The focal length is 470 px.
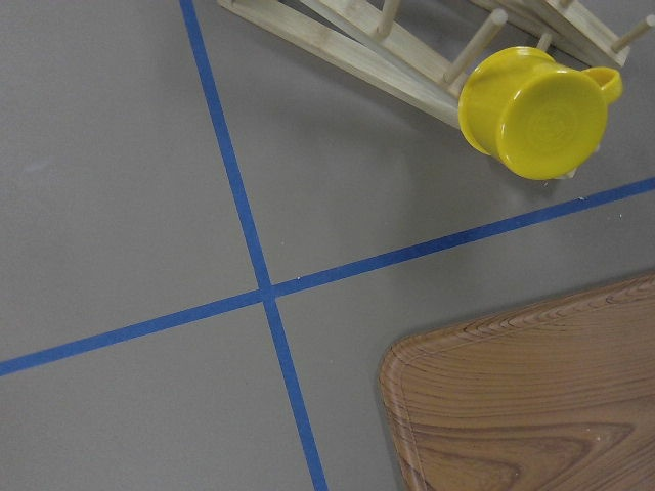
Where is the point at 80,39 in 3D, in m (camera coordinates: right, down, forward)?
(-0.191, -0.161, 0.366)

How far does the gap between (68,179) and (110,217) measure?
43 millimetres

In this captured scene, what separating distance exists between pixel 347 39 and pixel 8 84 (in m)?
0.262

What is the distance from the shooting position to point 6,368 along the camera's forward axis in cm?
35.2

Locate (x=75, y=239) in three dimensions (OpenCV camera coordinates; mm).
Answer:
(-191, -6, 359)

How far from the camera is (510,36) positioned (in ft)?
1.273

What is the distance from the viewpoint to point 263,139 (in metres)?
0.371

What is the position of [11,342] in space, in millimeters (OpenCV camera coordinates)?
(-236, 71, 353)

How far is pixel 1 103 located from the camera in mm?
361

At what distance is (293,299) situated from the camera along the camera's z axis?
367 mm

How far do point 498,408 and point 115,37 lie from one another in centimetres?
40.9

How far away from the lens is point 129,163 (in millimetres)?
364

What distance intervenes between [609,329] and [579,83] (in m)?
0.199

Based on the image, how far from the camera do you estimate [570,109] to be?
276 millimetres

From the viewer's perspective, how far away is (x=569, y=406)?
0.361 meters

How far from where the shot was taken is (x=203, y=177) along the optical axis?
366 mm

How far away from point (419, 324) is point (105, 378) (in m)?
0.241

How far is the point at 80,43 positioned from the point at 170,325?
0.751 feet
